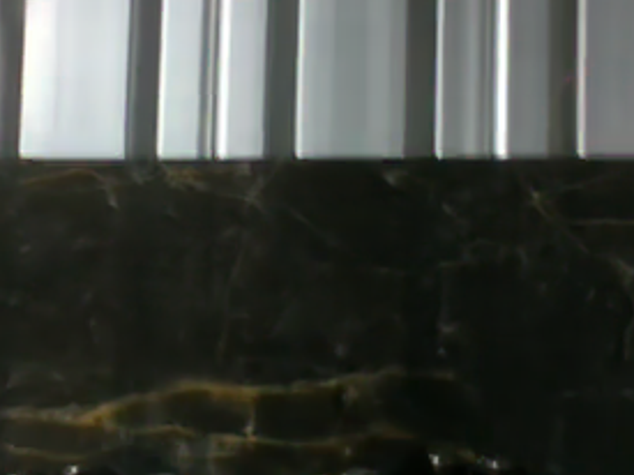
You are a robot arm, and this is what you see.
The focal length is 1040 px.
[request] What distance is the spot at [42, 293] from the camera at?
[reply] 30 cm
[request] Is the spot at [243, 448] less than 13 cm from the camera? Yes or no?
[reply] no
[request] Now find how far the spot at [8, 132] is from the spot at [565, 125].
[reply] 16 cm
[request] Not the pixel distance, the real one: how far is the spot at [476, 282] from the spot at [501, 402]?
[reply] 3 cm
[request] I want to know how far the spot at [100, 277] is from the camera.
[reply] 30 cm
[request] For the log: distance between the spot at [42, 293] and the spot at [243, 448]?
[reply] 7 cm
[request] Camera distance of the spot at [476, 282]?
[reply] 30 cm
